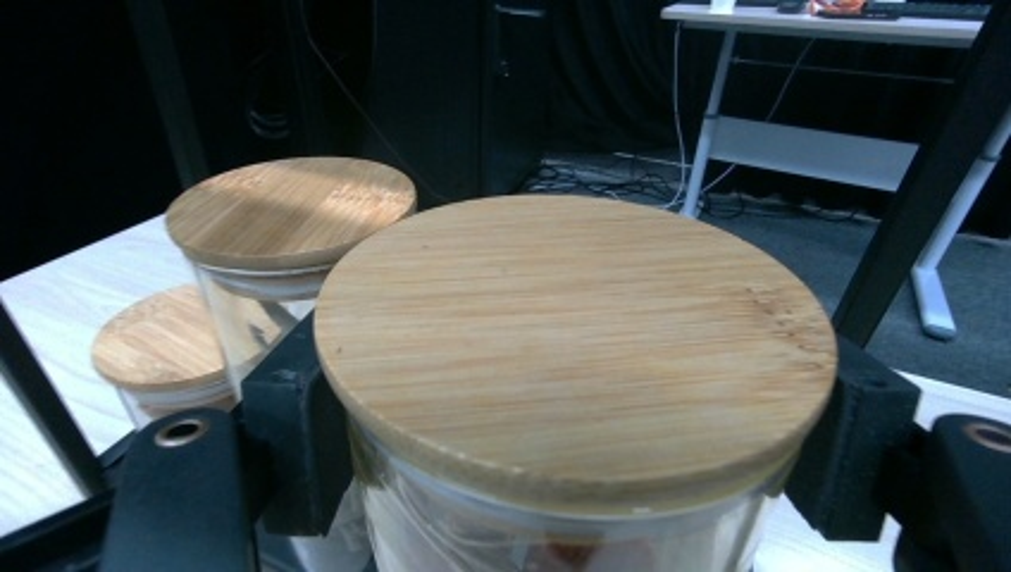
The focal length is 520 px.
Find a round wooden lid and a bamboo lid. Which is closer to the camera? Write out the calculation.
Round wooden lid: pixel (578, 351), depth ≈ 6.2 cm
Bamboo lid: pixel (156, 351), depth ≈ 18.9 cm
Comparison: 6.2 < 18.9
Answer: round wooden lid
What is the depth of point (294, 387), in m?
0.065
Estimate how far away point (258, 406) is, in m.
0.066
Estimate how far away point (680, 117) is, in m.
1.900
